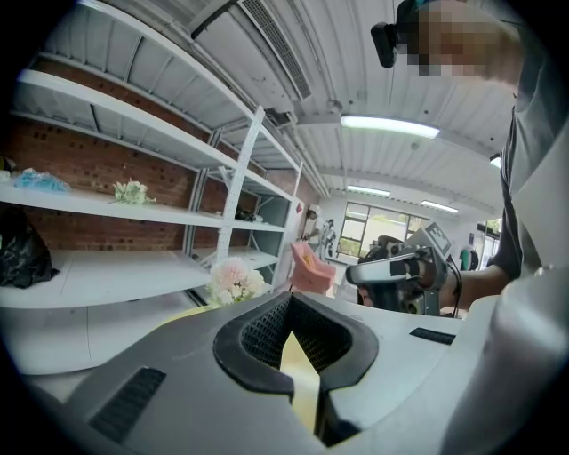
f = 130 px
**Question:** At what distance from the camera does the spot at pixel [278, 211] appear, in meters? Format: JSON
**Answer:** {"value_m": 1.940}

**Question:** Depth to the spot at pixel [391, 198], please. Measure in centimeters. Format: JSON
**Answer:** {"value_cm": 449.9}

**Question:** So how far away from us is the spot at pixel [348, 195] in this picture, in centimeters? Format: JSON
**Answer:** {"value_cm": 529.3}

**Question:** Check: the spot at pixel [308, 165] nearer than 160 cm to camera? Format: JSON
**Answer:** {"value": false}

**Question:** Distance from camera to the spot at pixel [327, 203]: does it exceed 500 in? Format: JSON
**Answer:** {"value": false}

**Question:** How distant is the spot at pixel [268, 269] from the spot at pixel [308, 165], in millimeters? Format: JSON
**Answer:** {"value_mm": 2509}

